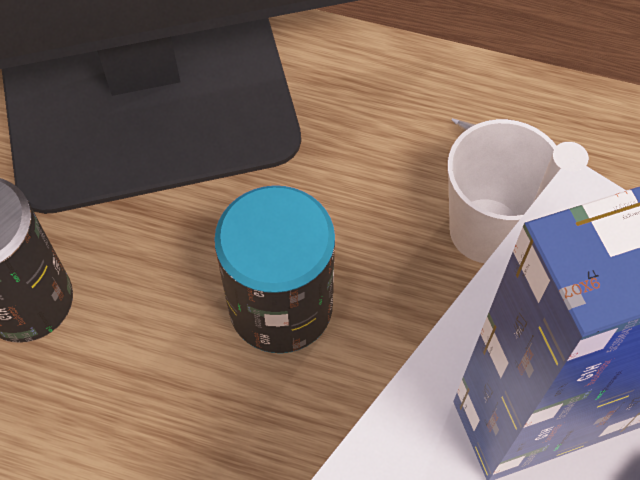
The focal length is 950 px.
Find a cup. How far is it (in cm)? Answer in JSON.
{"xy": [493, 182], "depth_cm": 70.0}
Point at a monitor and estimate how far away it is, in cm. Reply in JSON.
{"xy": [142, 95], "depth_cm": 75.3}
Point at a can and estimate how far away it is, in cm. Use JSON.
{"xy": [277, 267], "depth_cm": 57.2}
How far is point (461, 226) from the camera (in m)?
0.66
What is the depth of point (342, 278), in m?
0.69
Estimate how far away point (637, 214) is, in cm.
27.5
